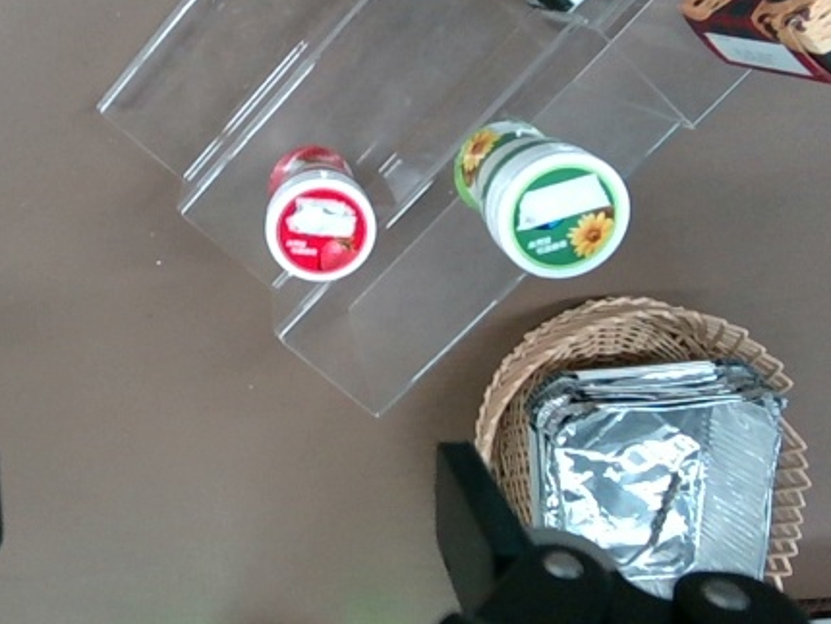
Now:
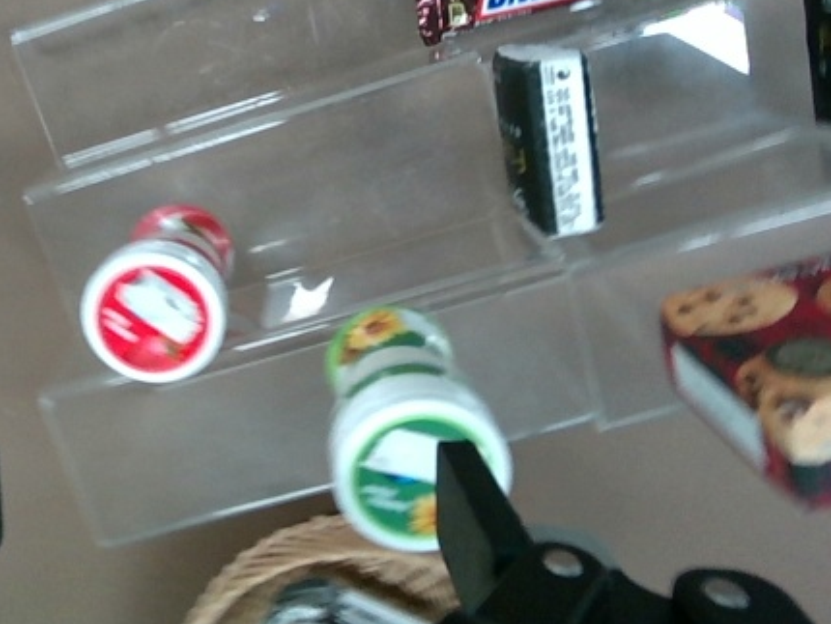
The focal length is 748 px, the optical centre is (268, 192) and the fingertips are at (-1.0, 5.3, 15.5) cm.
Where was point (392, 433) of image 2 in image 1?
[525, 197]
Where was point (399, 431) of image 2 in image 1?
[529, 193]
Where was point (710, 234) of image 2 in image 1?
out of view
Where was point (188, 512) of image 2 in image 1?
[422, 360]
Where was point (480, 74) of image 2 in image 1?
out of view
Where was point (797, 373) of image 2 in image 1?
out of view
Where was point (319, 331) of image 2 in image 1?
[439, 178]
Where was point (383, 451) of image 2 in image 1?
[526, 212]
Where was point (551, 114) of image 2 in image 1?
out of view
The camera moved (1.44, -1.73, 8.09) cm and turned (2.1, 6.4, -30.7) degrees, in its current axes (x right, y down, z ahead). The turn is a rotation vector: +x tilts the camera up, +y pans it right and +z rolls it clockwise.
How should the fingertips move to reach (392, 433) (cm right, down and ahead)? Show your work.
Match in image 1: (525, 197)
Lens distortion: small
With the camera's turn undone = (525, 197) rotated by (-2.1, -6.4, 30.7) degrees = (395, 328)
Parallax in y = 328 - 433 = -105 px
Pixels from centre = 328 - 192 = 136 px
Depth = (focal length * move down - pixels from centre * move ahead) / parallax = (748 * (-1.73) - 136 * 8.09) / (-105) = (-1294.04 - 1100.24) / (-105) = -2394.28 / (-105) = 22.8 cm
Right of the camera = (x - centre x) * depth / focal length = (392 - 268) * 22.8 / 748 = 3.8 cm
Down from the camera = (y - centre y) * depth / focal length = (433 - 192) * 22.8 / 748 = 7.3 cm
Offset = (right, down, depth) - fingertips = (3.8, 7.3, 22.8) - (-1.0, 5.3, 15.5) = (4.8, 2.0, 7.3) cm
Between the fingers? no
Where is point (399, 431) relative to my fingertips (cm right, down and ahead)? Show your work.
Match in image 1: (529, 193)
Lens distortion: small
With the camera's turn undone = (529, 193) rotated by (-2.1, -6.4, 30.7) degrees = (400, 327)
Parallax in y = 327 - 431 = -104 px
Pixels from centre = 327 - 192 = 135 px
Depth = (focal length * move down - pixels from centre * move ahead) / parallax = (748 * (-1.73) - 135 * 8.09) / (-104) = (-1294.04 - 1092.15) / (-104) = -2386.19 / (-104) = 22.9 cm
Right of the camera = (x - centre x) * depth / focal length = (399 - 268) * 22.9 / 748 = 4.0 cm
Down from the camera = (y - centre y) * depth / focal length = (431 - 192) * 22.9 / 748 = 7.3 cm
Offset = (right, down, depth) - fingertips = (4.0, 7.3, 22.9) - (-1.0, 5.3, 15.5) = (5.0, 2.0, 7.4) cm
Between the fingers? no
